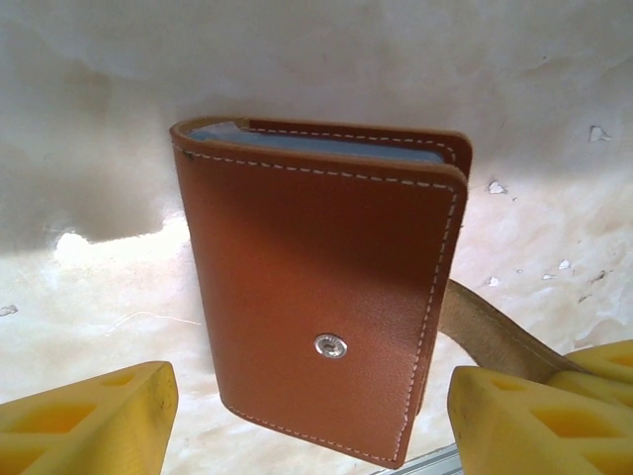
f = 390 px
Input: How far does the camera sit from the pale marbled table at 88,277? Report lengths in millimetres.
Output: It's 119 millimetres away.
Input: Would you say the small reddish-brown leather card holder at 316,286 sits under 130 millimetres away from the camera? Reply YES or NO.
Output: YES
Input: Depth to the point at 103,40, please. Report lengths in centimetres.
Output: That's 9.2 centimetres.
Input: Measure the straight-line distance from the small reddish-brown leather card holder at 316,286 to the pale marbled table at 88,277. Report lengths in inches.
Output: I get 2.9 inches.
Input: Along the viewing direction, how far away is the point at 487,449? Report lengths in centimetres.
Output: Around 7.5 centimetres.
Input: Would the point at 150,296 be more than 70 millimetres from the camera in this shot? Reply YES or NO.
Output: YES
